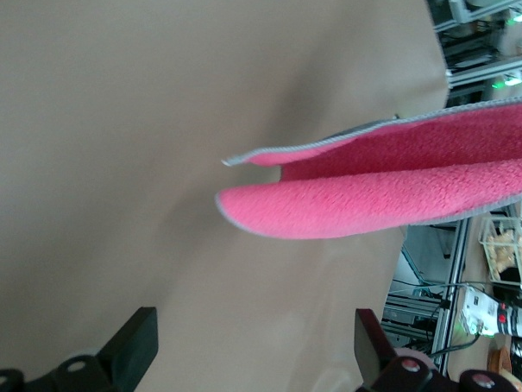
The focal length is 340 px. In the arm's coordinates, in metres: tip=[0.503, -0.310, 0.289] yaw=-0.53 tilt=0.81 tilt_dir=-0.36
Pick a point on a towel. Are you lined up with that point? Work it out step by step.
Towel: pixel (387, 194)
Where the gripper would land if lowered straight down: (79, 253)
Gap right in the picture ≈ 0.102 m
Gap up in the picture ≈ 0.059 m
Picture right, in the arm's axes = (cos(yaw), sin(yaw)) = (cos(-0.53), sin(-0.53)) = (0.863, -0.506)
Picture up, in the arm's axes = (-sin(yaw), cos(yaw)) = (0.506, 0.863)
Move = gap right · picture right + gap up · picture up = 0.102 · (0.863, -0.506) + 0.059 · (0.506, 0.863) = (0.118, -0.001) m
Target = tip + move = (0.503, -0.310) + (0.118, -0.001) = (0.621, -0.311) m
Length of the move = √(0.118² + (-0.001)²) = 0.118 m
Lined up (within 0.02 m)? 0.118 ≥ 0.02, so no
